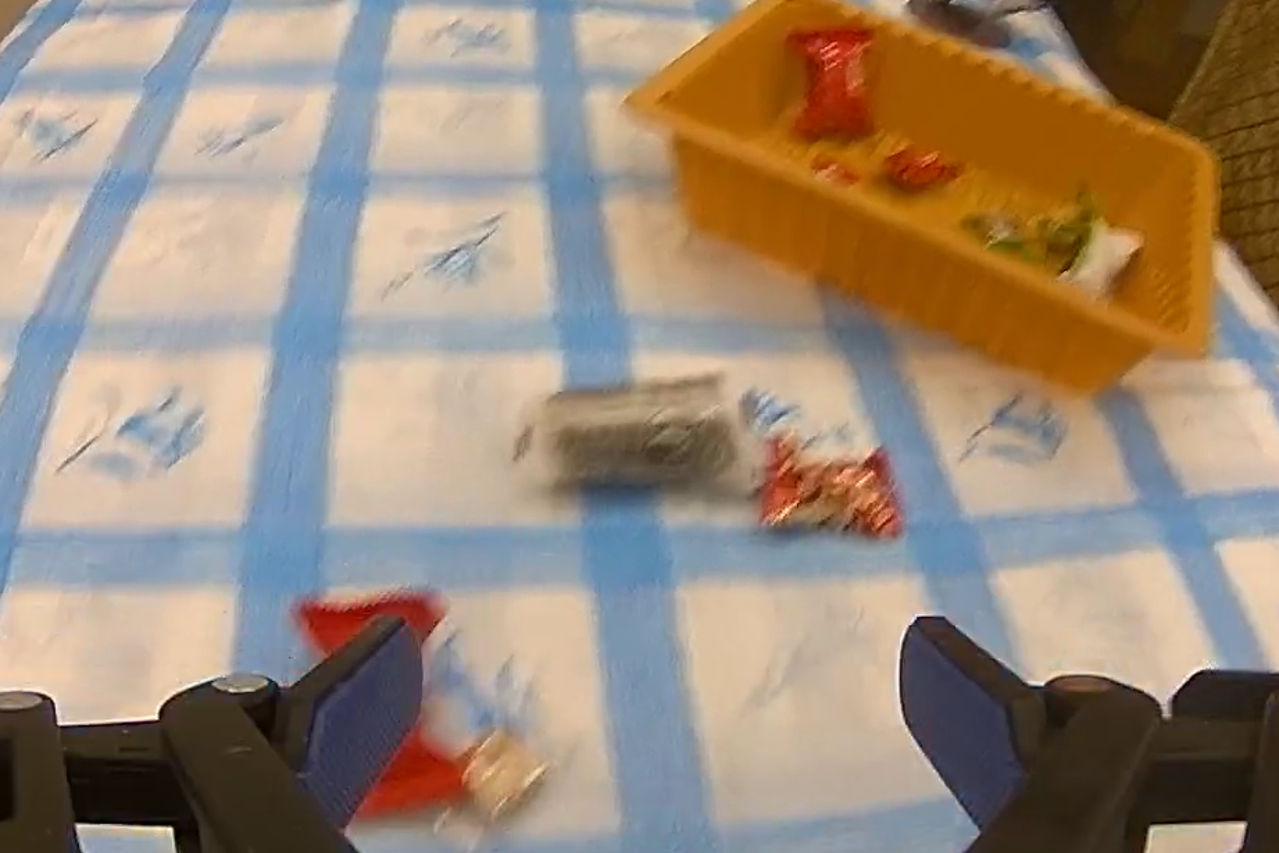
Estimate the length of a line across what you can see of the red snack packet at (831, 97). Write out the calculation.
Physical size ≈ 6.4 cm
Edges: (831, 28), (831, 138)
Apparent size = 138 − 28 = 110 px
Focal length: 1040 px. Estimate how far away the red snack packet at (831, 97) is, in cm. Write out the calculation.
Depth = focal length × physical size / apparent size = 1040 × 6.4 / 110 = 60.5 cm
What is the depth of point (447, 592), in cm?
33.6
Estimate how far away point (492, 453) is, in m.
0.383
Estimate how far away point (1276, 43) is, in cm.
92.4
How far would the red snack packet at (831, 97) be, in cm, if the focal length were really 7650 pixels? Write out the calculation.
Depth = focal length × physical size / apparent size = 7650 × 6.4 / 110 = 445.1 cm
